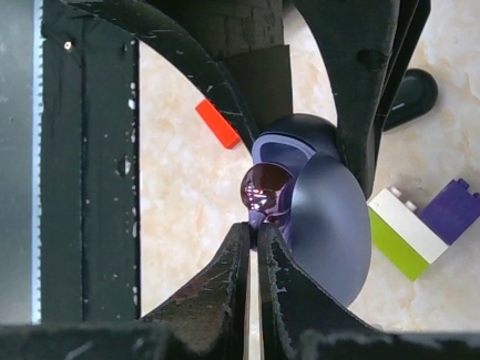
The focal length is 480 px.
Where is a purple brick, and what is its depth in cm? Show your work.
Location: (453, 208)
Edges: (433, 231), (470, 194)
Size in the image = √((470 - 433)² + (231 - 194)²) = 52 px
True size ≈ 3.8 cm
Depth = focal length · true size / size in the image = 480 · 3.8 / 52 = 35.1 cm
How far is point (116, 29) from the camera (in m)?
0.492
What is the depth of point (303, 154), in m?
0.152
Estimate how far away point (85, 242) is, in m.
0.489
